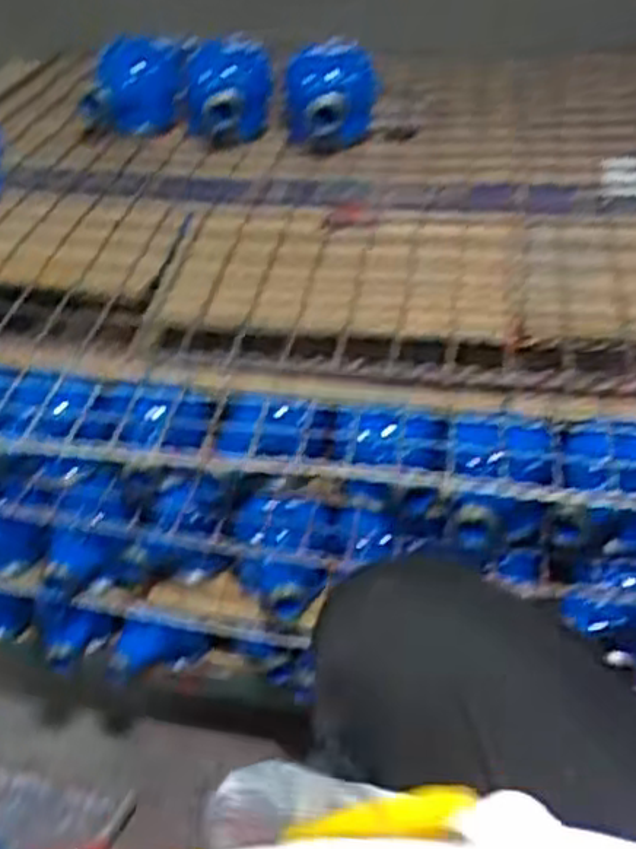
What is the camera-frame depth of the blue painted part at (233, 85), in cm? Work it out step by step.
Edge pixels: (228, 37), (228, 145)
True size across the line of sight ≈ 10.9 cm
Apparent size = 145 - 37 = 108 px
Focal length ≈ 940 px
Distance = focal length × true size / apparent size = 940 × 10.9 / 108 = 94.9 cm
